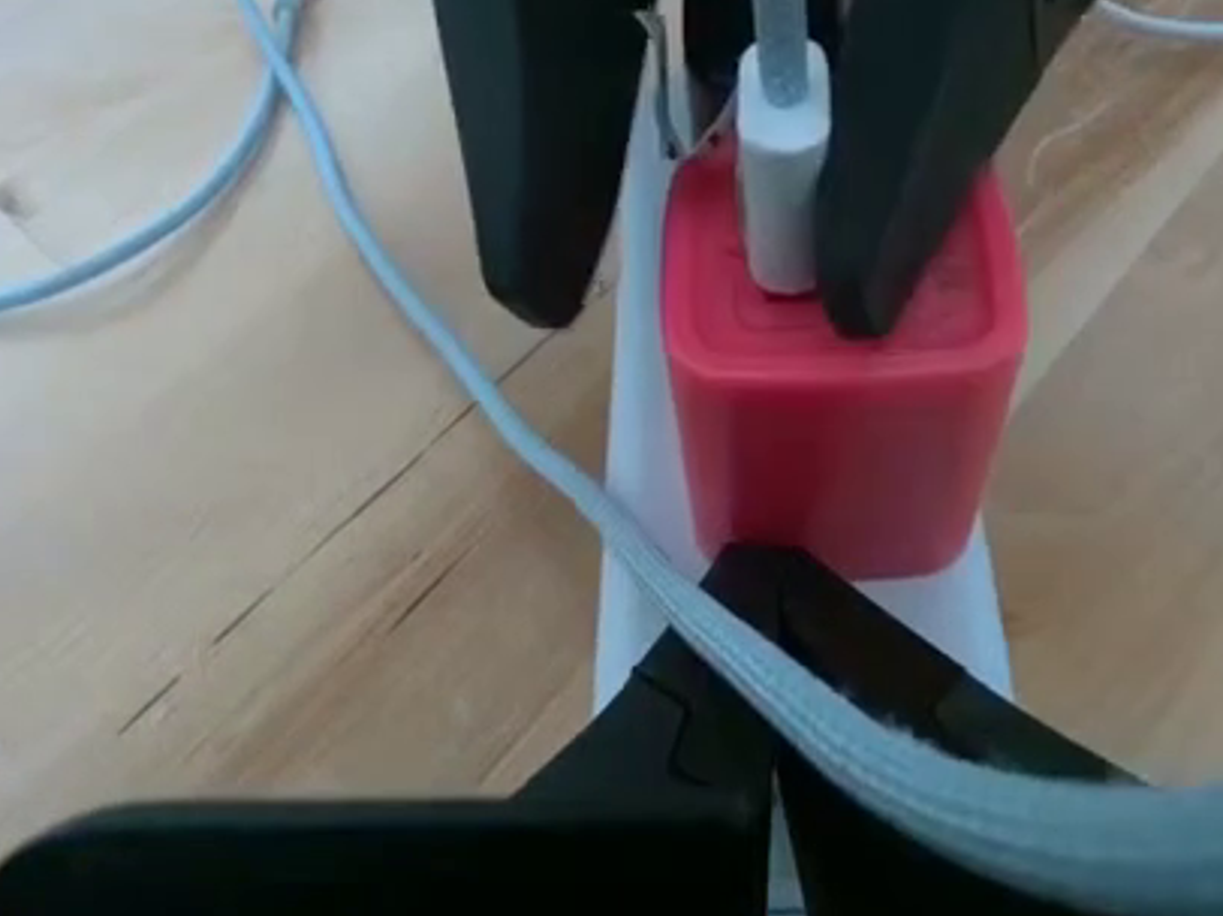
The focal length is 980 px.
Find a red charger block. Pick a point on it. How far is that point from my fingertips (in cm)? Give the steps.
Where the fingertips would meet: pixel (770, 591), depth ≈ 11.0 cm
Red charger block: pixel (835, 429), depth ≈ 9.3 cm
Ahead = object depth − fingertip depth = 9.3 − 11.0 = -1.7 cm
Right of the fingertips ≈ 0.5 cm
Down from the fingertips ≈ -1.8 cm
Total distance = √(ahead² + right² + down²) = √((-1.7)² + 0.5² + (-1.8)²) = 2.5 cm
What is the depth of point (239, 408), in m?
0.187
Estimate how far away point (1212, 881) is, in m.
0.036
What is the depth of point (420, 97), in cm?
23.3
